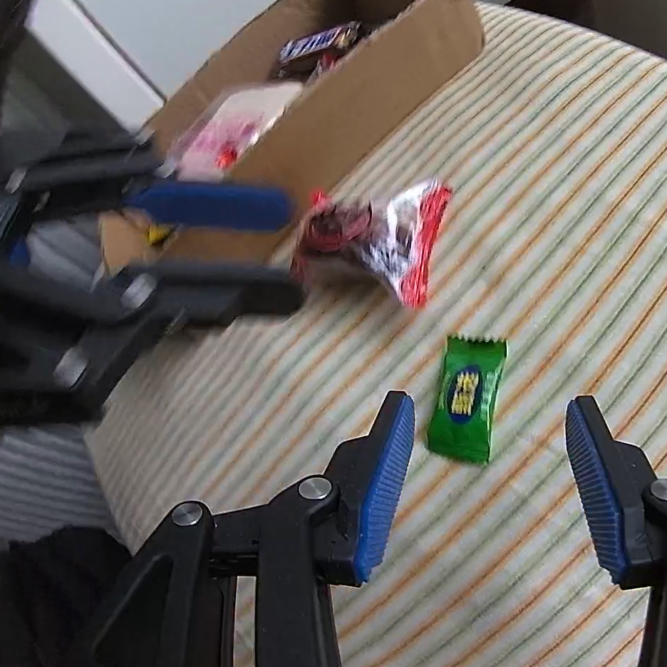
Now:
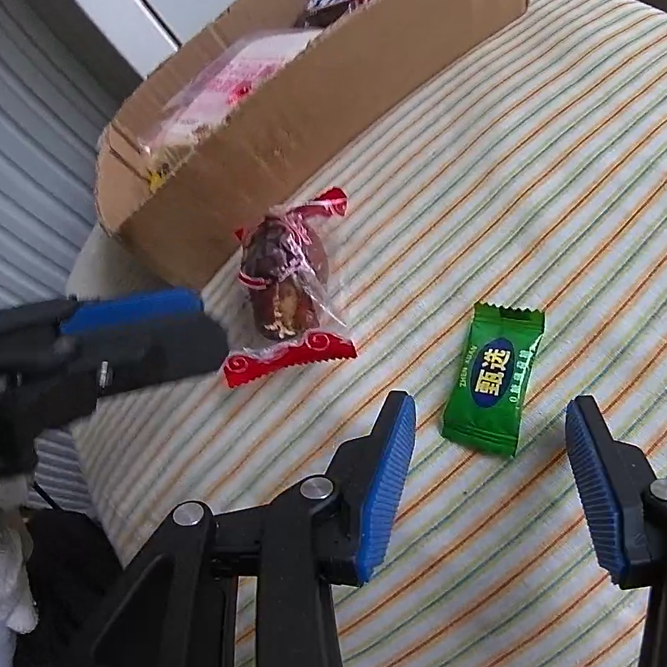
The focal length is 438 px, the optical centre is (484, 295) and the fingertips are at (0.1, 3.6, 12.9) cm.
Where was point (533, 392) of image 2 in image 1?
[500, 409]
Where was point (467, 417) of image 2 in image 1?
[447, 433]
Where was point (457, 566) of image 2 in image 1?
[447, 559]
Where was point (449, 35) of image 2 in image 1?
[412, 84]
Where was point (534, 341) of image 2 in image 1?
[498, 365]
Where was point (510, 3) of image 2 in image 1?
[466, 47]
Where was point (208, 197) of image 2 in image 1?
[208, 252]
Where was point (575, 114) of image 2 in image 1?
[529, 153]
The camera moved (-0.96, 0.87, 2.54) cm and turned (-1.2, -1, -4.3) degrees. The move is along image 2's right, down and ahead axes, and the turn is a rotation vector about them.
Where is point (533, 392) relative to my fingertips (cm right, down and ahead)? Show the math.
In image 1: (500, 409)
Lens distortion: small
Without the rotation = (500, 409) rotated by (1.2, 1, 4.3) degrees = (499, 400)
Parallax in x = 499 - 533 = -34 px
Pixels from centre = 499 - 484 = 15 px
Depth = (focal length · move right - pixels from centre · move ahead) / parallax = (438 · (-0.96) - 15 · 2.54) / (-34) = (-420.48 - 38.1) / (-34) = -458.58 / (-34) = 13.5 cm
Right of the camera = (x - centre x) · depth / focal length = (533 - 484) · 13.5 / 438 = 1.5 cm
Down from the camera = (y - centre y) · depth / focal length = (392 - 295) · 13.5 / 438 = 3.0 cm
Offset = (right, down, depth) - fingertips = (1.5, 3.0, 13.5) - (0.1, 3.6, 12.9) = (1.4, -0.6, 0.6) cm
If I closed now, would that point be between the fingertips? maybe
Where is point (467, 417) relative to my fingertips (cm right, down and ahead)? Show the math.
In image 1: (447, 433)
Lens distortion: small
Without the rotation = (447, 433) rotated by (1.2, 1, 4.3) degrees = (445, 420)
Parallax in x = 445 - 467 = -22 px
Pixels from centre = 445 - 484 = -39 px
Depth = (focal length · move right - pixels from centre · move ahead) / parallax = (438 · (-0.96) - (-39) · 2.54) / (-22) = (-420.48 - (-99.06)) / (-22) = -321.42 / (-22) = 14.6 cm
Right of the camera = (x - centre x) · depth / focal length = (467 - 484) · 14.6 / 438 = -0.6 cm
Down from the camera = (y - centre y) · depth / focal length = (417 - 295) · 14.6 / 438 = 4.1 cm
Offset = (right, down, depth) - fingertips = (-0.6, 4.1, 14.6) - (0.1, 3.6, 12.9) = (-0.7, 0.5, 1.7) cm
If I closed now, would that point be between the fingertips? maybe
